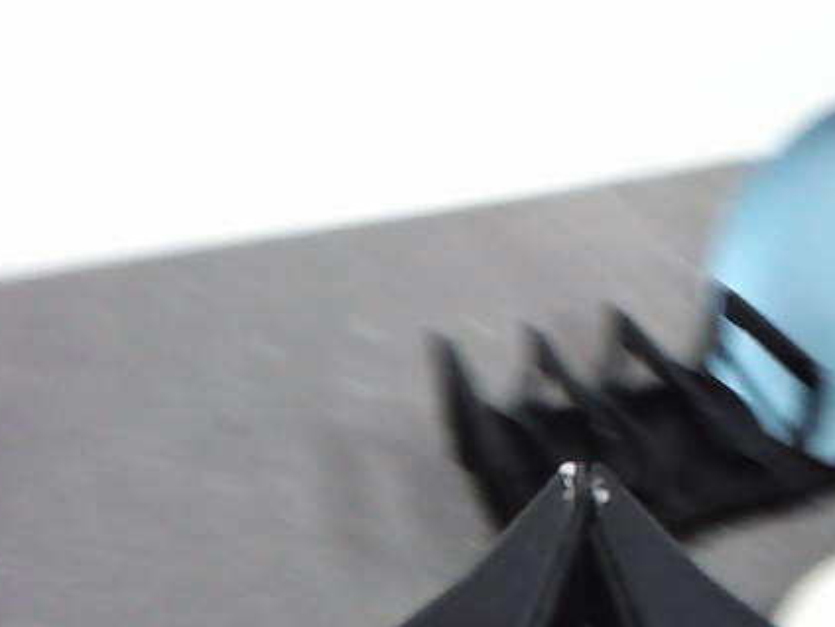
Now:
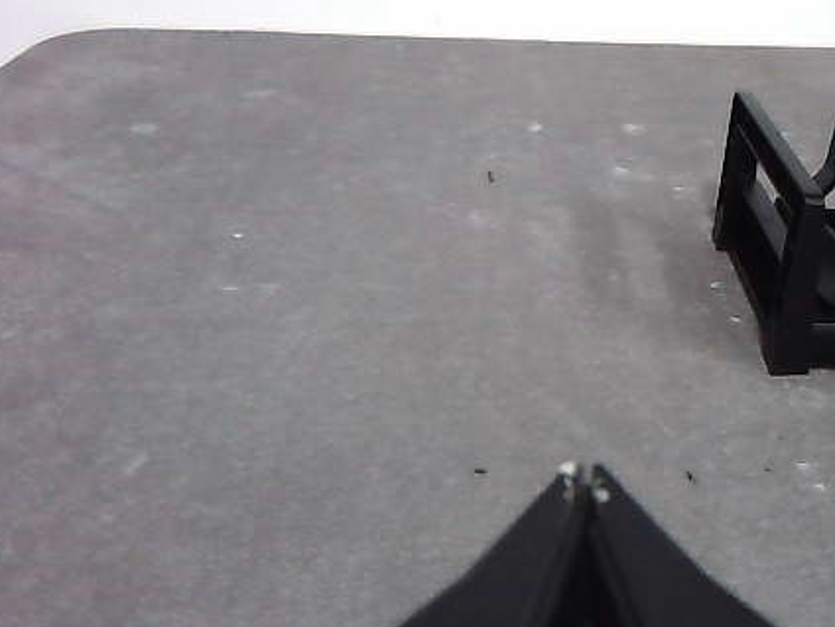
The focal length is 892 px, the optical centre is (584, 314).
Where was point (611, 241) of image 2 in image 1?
[355, 478]
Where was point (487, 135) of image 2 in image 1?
[225, 373]
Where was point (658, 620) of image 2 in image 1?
on the gripper
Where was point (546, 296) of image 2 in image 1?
[298, 564]
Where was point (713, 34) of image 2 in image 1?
[433, 198]
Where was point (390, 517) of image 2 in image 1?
out of view
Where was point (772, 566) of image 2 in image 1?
out of view
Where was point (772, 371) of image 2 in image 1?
hidden
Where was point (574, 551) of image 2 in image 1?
on the gripper
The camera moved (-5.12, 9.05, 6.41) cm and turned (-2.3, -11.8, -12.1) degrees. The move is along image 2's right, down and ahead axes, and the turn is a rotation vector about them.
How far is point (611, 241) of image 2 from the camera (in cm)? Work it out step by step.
In image 1: (355, 478)
Lens distortion: small
With the camera's turn undone = (355, 478) rotated by (2.3, 11.8, 12.1) degrees = (519, 406)
Parallax in y = 406 − 241 = 165 px
Pixels from centre = 406 − 314 = 92 px
Depth = (focal length × move down − pixels from centre × move ahead) / parallax = (892 × 9.05 − 92 × 6.41) / 165 = (8072.6 − 589.72) / 165 = 7482.88 / 165 = 45.4 cm
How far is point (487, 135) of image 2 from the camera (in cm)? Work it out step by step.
In image 1: (225, 373)
Lens distortion: small
With the camera's turn undone = (225, 373) rotated by (2.3, 11.8, 12.1) degrees = (423, 281)
Parallax in y = 281 − 135 = 146 px
Pixels from centre = 281 − 314 = -33 px
Depth = (focal length × move down − pixels from centre × move ahead) / parallax = (892 × 9.05 − (-33) × 6.41) / 146 = (8072.6 − (-211.53)) / 146 = 8284.13 / 146 = 56.7 cm
